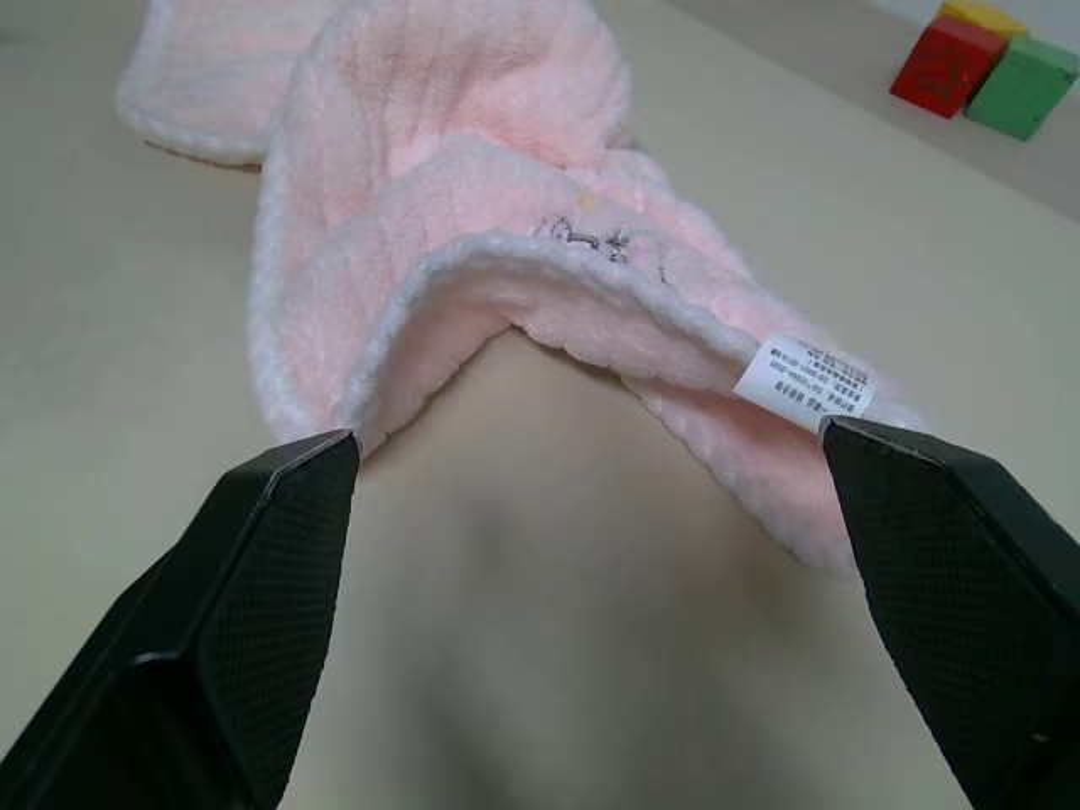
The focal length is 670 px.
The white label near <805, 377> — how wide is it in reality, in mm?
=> My estimate is 17 mm.
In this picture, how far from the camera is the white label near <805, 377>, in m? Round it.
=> Approximately 0.14 m.
